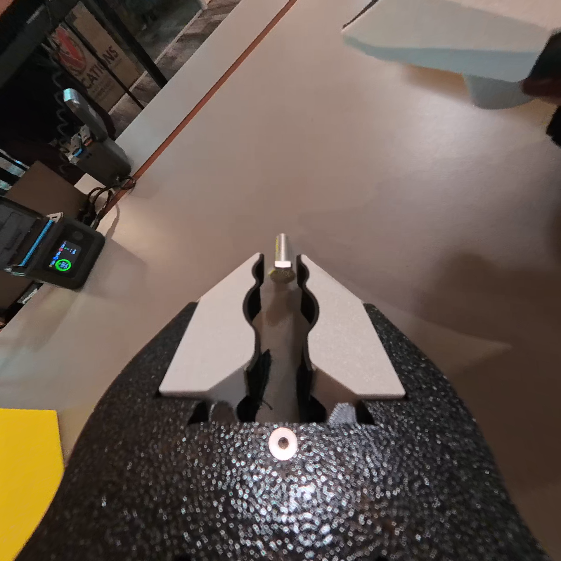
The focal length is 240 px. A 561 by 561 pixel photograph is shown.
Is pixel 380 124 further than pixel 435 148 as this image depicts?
Yes

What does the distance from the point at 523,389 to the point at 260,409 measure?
0.125m

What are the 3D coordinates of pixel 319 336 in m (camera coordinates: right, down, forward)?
(0.013, 0.019, 0.079)

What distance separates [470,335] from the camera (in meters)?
0.113

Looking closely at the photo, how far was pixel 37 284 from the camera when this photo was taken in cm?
39.8

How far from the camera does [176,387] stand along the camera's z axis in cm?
6.4

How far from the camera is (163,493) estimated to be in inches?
1.68

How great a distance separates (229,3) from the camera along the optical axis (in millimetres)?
2505

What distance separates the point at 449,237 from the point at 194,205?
22.4 cm

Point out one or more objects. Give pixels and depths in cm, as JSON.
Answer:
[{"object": "grey table", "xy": [334, 182], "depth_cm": 18.3}, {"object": "silver hex bolt", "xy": [281, 261], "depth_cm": 14.1}]

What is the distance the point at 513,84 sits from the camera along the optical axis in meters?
0.087

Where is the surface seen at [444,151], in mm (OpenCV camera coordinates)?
(108, -84, 154)

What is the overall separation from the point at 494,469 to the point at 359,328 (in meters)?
0.043

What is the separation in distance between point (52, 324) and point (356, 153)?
1.207 ft

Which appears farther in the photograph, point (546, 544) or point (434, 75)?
point (434, 75)

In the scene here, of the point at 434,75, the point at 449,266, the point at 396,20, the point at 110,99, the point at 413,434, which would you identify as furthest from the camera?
the point at 110,99

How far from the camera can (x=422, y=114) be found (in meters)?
0.173

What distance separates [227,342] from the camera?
7.7 cm
